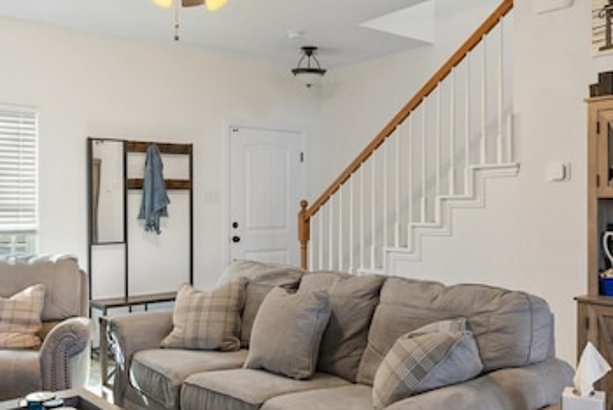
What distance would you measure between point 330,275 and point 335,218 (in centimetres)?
244

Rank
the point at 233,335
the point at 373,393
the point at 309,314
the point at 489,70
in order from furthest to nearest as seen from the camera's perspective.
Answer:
1. the point at 489,70
2. the point at 233,335
3. the point at 309,314
4. the point at 373,393

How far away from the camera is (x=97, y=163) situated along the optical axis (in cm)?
552

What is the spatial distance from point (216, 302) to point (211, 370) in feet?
1.82

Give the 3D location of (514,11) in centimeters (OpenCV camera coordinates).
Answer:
(131, -122, 408)

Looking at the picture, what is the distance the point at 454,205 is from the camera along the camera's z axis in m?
4.34

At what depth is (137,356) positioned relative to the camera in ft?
11.3

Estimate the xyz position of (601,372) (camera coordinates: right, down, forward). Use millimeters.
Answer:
(939, 533, 2033)

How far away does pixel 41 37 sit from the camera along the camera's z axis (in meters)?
5.26

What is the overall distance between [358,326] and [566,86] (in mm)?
1947

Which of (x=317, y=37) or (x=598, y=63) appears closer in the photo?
(x=598, y=63)

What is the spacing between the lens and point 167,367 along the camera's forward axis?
10.4 feet

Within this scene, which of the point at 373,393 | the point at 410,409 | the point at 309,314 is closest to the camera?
the point at 410,409

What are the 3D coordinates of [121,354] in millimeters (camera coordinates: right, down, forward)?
(-1019, 828, 3542)

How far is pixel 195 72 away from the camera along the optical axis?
617 cm

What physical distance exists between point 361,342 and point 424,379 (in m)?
0.75

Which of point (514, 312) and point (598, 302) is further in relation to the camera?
point (598, 302)

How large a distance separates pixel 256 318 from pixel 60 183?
2.88 meters

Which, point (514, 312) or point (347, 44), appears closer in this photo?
point (514, 312)

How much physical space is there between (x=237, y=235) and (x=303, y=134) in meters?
1.38

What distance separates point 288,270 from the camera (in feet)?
12.1

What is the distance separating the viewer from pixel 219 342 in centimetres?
348

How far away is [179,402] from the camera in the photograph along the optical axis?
301 centimetres
